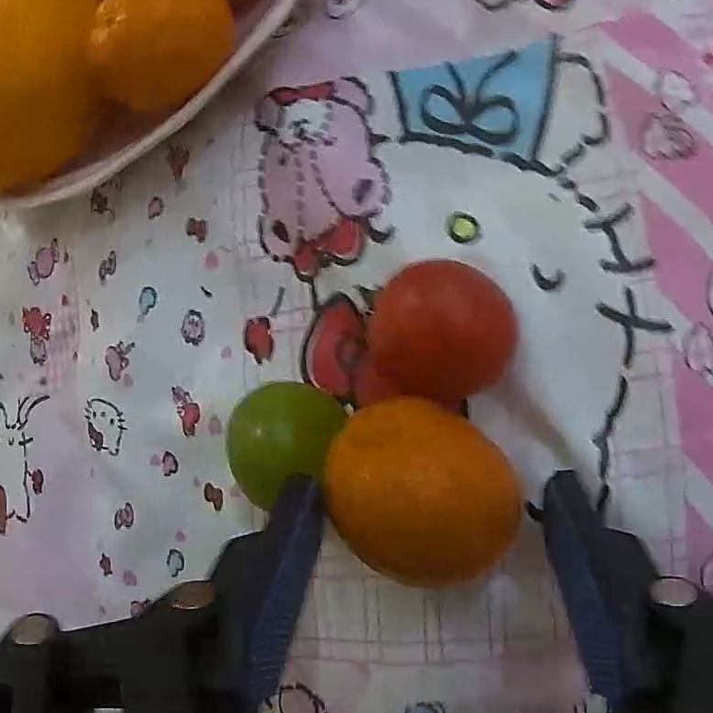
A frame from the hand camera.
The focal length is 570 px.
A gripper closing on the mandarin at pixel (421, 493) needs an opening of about 42 mm.
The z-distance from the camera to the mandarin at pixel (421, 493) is 105 mm.
